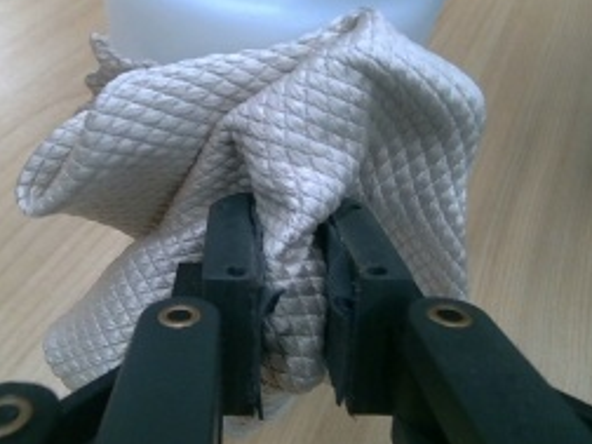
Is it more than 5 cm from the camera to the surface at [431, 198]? yes
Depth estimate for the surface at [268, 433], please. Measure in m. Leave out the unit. 0.168
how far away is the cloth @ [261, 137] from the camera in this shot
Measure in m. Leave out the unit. 0.088
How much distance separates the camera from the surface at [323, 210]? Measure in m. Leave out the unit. 0.090
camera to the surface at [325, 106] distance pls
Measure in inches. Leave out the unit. 3.4
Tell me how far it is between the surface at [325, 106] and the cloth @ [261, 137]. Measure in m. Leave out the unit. 0.012
